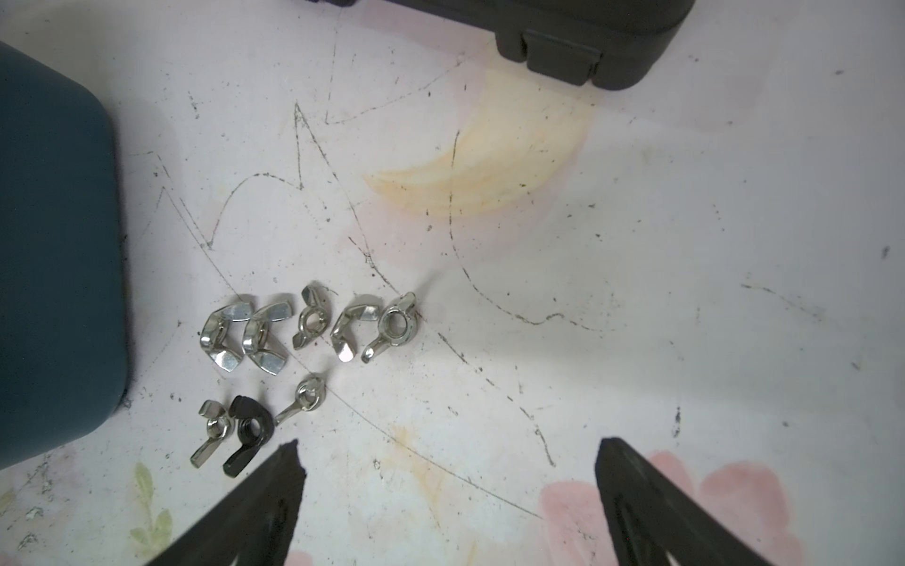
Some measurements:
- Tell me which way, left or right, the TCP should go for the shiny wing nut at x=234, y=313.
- Left.
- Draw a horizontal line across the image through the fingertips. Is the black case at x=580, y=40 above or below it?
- Above.
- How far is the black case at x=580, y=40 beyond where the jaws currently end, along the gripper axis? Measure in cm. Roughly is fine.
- Approximately 9 cm.
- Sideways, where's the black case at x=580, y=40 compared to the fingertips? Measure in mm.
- Right 51 mm.
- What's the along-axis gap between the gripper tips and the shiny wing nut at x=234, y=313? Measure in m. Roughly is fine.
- Approximately 0.09 m.
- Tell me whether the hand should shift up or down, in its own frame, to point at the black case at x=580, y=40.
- Up.
